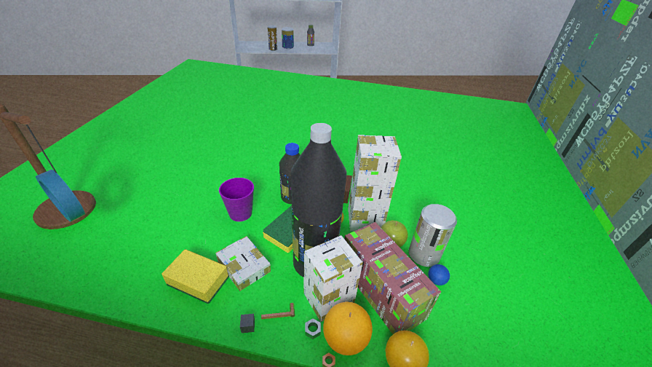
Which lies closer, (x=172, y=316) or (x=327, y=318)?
(x=327, y=318)

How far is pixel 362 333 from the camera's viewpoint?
1.605 ft

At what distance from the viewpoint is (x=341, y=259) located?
51.3 cm

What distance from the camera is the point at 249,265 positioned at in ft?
2.006

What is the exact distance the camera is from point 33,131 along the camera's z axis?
219.6 centimetres

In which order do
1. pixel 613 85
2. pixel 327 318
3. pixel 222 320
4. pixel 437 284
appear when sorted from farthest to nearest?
1. pixel 613 85
2. pixel 437 284
3. pixel 222 320
4. pixel 327 318

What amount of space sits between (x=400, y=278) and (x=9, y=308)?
157.2 cm

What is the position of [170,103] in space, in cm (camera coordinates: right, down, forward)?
(-54.9, -28.1, 114.2)

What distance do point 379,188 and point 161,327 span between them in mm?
460

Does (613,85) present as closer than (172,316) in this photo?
No

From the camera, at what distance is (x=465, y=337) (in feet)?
1.824

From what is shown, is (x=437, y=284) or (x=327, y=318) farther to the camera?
(x=437, y=284)

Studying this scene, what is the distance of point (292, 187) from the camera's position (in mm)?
509

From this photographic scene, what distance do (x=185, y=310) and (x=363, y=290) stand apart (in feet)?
1.047

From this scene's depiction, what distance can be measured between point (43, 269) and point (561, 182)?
124.5 centimetres

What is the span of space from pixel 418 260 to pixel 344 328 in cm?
24.1

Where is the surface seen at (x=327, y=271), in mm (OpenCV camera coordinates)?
(3, 135, 494)

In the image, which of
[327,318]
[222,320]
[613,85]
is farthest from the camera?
[613,85]

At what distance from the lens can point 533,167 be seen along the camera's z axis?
0.956m

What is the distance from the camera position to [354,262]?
510 millimetres

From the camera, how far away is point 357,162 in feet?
2.102

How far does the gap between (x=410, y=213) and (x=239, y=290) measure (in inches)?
16.77

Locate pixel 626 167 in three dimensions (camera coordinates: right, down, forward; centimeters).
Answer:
(68.9, -3.6, 74.0)
